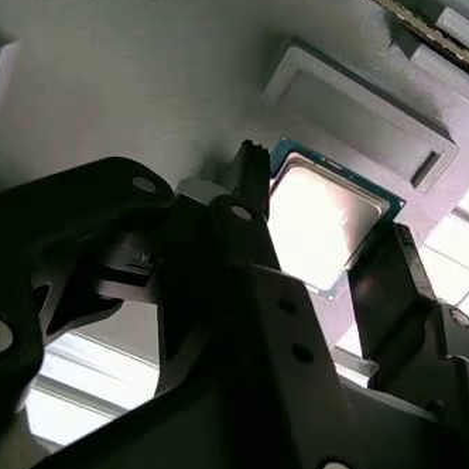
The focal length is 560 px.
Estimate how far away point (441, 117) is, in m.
0.171
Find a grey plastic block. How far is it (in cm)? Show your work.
Position in the image: (338, 101)
Endpoints: (277, 67), (446, 167)
Apparent size = sqrt((446 - 277)^2 + (167 - 67)^2) = 196 px
True size: about 5.8 cm
Depth = focal length * true size / apparent size = 560 * 5.8 / 196 = 16.6 cm
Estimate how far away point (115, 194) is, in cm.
10.6
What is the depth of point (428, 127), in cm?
16.3
